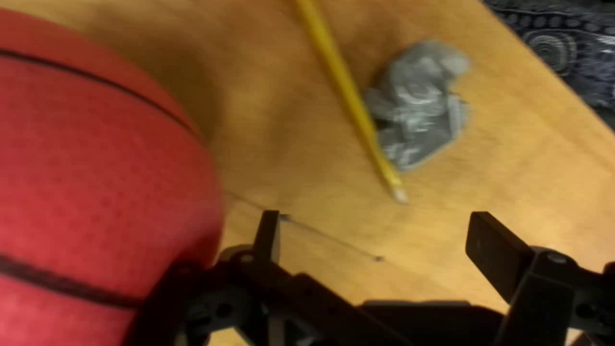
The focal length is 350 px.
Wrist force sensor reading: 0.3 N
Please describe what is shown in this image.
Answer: A black gripper is positioned above a wooden surface on which there are a red ball with dark seams, a thin yellow stick resembling a pencil, a crumpled grey item and a dark patterned cloth.
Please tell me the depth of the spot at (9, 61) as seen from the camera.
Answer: 7.7 centimeters
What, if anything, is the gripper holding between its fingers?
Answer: The gripper is not holding anything between its fingers.
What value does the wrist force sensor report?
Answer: The wrist force sensor reports 0.3 N.
